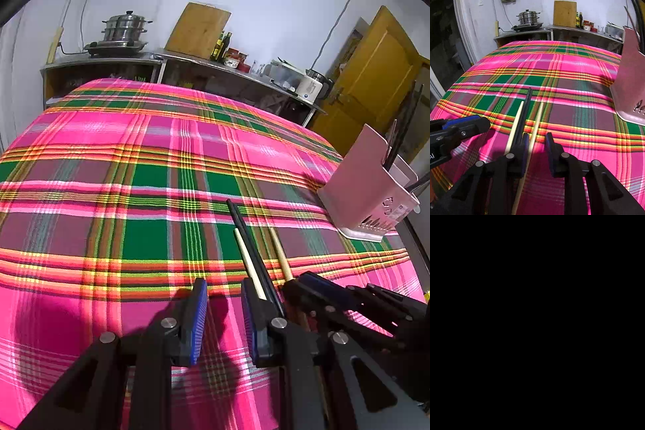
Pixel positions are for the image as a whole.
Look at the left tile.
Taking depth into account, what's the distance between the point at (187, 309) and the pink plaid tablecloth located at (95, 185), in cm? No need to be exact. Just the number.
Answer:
15
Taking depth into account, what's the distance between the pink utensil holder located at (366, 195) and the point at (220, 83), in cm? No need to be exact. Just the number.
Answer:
143
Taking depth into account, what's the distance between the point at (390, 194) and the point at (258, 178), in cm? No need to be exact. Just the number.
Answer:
18
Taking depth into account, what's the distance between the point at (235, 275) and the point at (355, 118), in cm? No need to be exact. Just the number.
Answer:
185
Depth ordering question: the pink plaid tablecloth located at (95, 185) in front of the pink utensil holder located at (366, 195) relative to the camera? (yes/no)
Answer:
Yes
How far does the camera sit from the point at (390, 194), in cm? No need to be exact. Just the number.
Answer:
18
